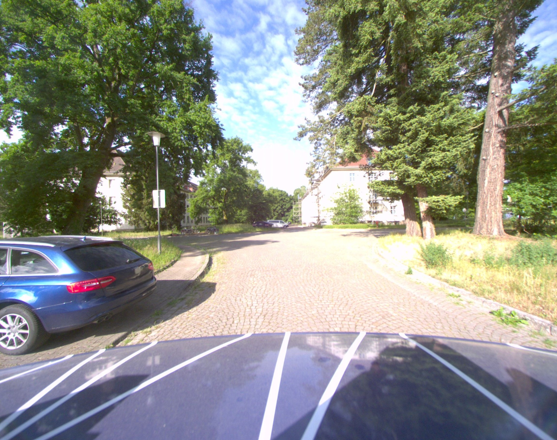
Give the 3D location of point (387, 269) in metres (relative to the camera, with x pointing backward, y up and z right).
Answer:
(-7.27, -1.66, 3.66)

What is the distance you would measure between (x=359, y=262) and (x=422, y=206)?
16.6 ft

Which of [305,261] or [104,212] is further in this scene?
[104,212]

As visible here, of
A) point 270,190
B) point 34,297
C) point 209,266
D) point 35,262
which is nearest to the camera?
point 34,297

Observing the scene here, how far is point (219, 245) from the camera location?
1770cm

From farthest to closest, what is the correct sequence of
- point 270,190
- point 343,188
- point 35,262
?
1. point 270,190
2. point 343,188
3. point 35,262

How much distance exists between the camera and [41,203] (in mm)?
16620

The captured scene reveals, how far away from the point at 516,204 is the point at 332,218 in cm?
3149

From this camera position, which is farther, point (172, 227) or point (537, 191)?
point (172, 227)

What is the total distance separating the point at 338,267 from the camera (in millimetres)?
7842

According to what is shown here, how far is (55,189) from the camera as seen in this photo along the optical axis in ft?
49.6

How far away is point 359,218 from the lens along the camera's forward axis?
4494 cm

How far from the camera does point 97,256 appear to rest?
3835 millimetres

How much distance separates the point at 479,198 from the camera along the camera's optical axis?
10.0 meters

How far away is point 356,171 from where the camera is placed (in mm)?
44940

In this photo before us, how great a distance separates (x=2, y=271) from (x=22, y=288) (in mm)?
394

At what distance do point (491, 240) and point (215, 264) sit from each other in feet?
39.7

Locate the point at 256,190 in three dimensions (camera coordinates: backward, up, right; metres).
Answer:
(-66.77, 8.63, -6.29)

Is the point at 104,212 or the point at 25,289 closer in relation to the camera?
the point at 25,289

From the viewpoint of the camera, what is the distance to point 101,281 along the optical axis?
3361 millimetres

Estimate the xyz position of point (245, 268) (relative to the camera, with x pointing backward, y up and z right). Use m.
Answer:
(-8.29, -1.80, -1.19)

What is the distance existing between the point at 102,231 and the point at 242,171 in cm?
2926

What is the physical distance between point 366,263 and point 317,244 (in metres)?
6.86
